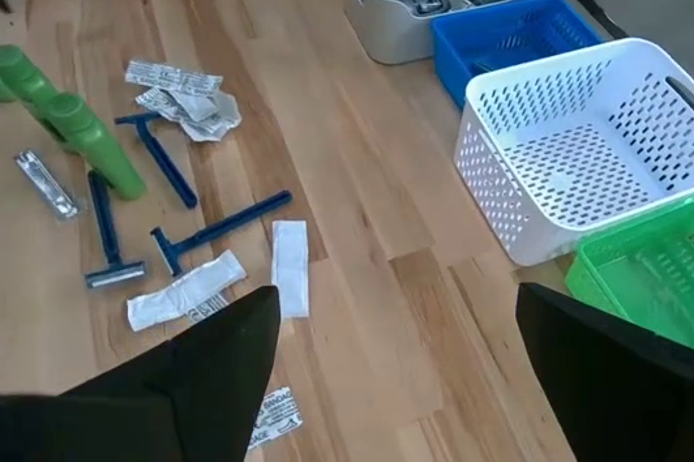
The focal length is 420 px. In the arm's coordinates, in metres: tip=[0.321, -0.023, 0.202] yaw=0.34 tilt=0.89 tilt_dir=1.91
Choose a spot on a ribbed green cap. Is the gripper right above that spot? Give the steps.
Ribbed green cap: at (72, 116)
Going straight down, the gripper lands at: (378, 408)
Offset right in the image ≈ -0.209 m
Offset up in the image ≈ 0.166 m
Image right, in the arm's axes = (cos(yaw), sin(yaw)) = (cos(0.34), sin(0.34)) = (0.943, 0.333)
Image up, in the arm's axes = (-sin(yaw), cos(yaw)) = (-0.333, 0.943)
Move = offset right × image right + offset up × image up = -0.209 × (0.943, 0.333) + 0.166 × (-0.333, 0.943) = (-0.252, 0.087) m
Target = tip + move = (0.321, -0.023) + (-0.252, 0.087) = (0.069, 0.064) m
Distance to move = √((-0.252)² + 0.087²) = 0.267 m
Lined up (within 0.02 m)? 0.267 ≥ 0.02, so no
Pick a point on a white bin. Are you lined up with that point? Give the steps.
White bin: at (596, 135)
Going straight down, the gripper lands at: (378, 408)
Offset right in the image ≈ 0.222 m
Offset up in the image ≈ 0.256 m
Image right, in the arm's axes = (cos(yaw), sin(yaw)) = (cos(0.34), sin(0.34)) = (0.943, 0.333)
Image up, in the arm's axes = (-sin(yaw), cos(yaw)) = (-0.333, 0.943)
Move = offset right × image right + offset up × image up = 0.222 × (0.943, 0.333) + 0.256 × (-0.333, 0.943) = (0.124, 0.315) m
Target = tip + move = (0.321, -0.023) + (0.124, 0.315) = (0.445, 0.292) m
Distance to move = √(0.124² + 0.315²) = 0.339 m
Lined up (within 0.02 m)? 0.339 ≥ 0.02, so no
